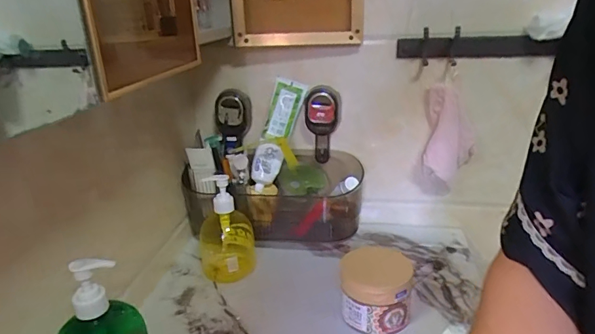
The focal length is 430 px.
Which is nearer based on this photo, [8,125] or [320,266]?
[320,266]

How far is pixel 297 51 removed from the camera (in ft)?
2.316

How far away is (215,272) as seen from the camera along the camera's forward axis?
0.692 metres

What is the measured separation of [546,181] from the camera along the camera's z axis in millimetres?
291

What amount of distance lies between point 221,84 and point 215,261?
1.045 ft

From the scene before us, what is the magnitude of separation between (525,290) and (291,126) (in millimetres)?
484

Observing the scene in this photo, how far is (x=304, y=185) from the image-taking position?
788 millimetres

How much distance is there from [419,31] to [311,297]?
0.453 metres

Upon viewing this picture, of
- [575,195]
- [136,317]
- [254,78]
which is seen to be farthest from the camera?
[254,78]

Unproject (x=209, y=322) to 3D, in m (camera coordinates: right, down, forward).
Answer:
(-0.122, 0.215, 0.598)

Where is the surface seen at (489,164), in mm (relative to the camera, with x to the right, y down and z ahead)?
(328, -5, 738)

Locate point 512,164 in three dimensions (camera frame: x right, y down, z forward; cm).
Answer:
(36.6, -0.5, 73.6)

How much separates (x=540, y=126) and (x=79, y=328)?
0.438 m

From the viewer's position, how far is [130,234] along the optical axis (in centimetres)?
66.7

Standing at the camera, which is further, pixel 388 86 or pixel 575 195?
pixel 388 86

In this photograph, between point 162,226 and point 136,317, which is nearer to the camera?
point 136,317

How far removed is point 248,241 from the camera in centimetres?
73.8

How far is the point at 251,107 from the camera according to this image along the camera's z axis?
77.0cm

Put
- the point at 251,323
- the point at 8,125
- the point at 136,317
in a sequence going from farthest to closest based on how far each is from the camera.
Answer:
the point at 8,125 > the point at 251,323 > the point at 136,317

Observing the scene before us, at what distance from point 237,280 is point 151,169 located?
0.228 metres

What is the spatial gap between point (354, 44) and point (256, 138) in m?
0.252

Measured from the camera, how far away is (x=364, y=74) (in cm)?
71.7

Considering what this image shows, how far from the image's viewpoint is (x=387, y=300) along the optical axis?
542 mm
